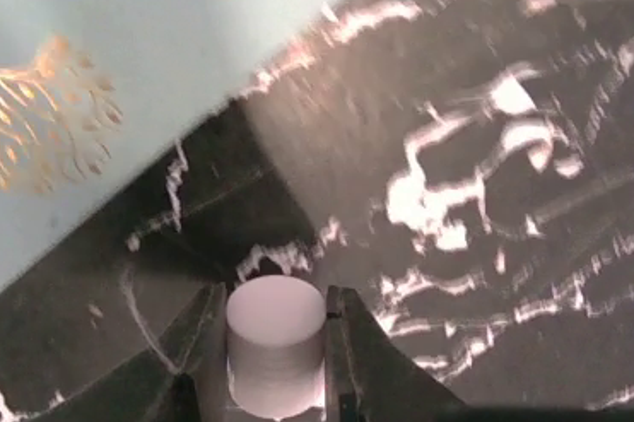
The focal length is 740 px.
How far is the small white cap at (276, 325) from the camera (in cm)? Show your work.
True size ≈ 2.9 cm
Opposite edges: (276, 275), (276, 419)
Size in the image = 419 − 275 = 144 px
Distance = focal length × true size / size in the image = 740 × 2.9 / 144 = 14.9 cm
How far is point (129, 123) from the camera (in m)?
0.137
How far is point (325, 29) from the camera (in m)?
0.139
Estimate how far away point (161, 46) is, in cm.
13.2
